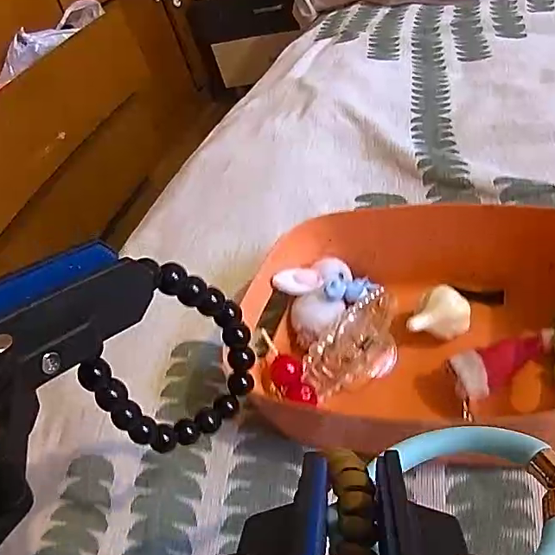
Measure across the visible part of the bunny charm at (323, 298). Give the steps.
True size ≈ 4.1 cm
Edges: (301, 268), (338, 319)
Size in the image = √((338 − 301)² + (319 − 268)²) = 63 px
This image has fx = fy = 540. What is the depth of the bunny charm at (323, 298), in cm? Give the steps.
Distance from the camera = focal length × true size / size in the image = 540 × 4.1 / 63 = 35.1 cm
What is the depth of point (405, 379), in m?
0.321
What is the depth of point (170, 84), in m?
1.488
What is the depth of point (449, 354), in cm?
32.5
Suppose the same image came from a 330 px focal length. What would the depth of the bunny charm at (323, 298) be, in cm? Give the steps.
Distance from the camera = focal length × true size / size in the image = 330 × 4.1 / 63 = 21.5 cm
